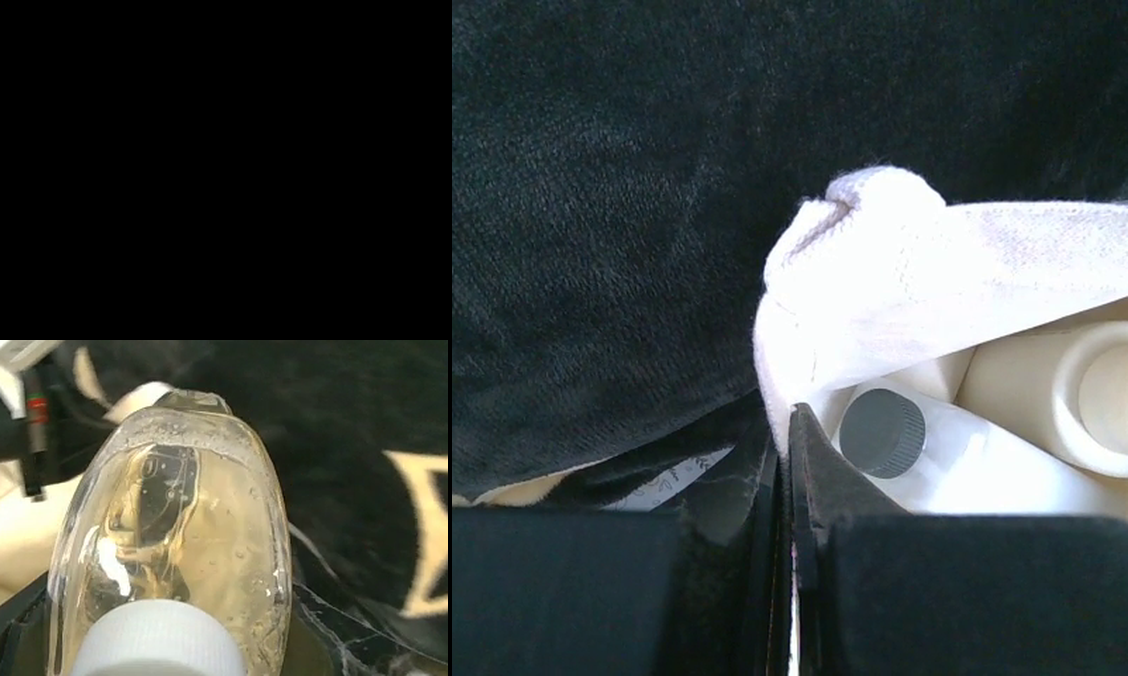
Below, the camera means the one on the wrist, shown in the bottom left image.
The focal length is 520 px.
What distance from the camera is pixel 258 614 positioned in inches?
4.45

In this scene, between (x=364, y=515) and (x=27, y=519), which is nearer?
(x=364, y=515)

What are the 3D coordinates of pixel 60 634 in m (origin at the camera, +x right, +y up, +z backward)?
(-0.035, -0.027, -0.108)

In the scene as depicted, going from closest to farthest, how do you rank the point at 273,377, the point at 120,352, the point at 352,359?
the point at 352,359 < the point at 273,377 < the point at 120,352

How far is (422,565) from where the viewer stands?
33.9 centimetres

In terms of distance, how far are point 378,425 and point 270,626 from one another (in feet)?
0.80

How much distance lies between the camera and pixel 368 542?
0.35 m

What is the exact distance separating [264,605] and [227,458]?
1.43 inches

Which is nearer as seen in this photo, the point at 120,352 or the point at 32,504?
the point at 32,504

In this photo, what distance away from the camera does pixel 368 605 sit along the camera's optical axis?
1.277 feet

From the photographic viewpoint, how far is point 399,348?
322 millimetres

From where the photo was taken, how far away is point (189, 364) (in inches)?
15.55

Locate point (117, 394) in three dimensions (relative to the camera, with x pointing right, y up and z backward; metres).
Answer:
(-0.102, 0.109, -0.489)

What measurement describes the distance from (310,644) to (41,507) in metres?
0.36

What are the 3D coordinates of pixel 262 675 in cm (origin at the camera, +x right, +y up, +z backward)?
(0.8, -3.5, -11.2)

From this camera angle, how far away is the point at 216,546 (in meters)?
0.11

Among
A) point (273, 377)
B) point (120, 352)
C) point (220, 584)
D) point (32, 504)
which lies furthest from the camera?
point (120, 352)

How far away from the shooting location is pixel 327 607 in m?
0.11

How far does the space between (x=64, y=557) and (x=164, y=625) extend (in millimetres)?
41

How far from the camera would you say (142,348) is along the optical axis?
42.4 cm

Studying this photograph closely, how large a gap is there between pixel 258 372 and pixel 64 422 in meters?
0.14

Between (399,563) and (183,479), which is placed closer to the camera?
(183,479)

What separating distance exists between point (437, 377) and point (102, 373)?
0.971 feet
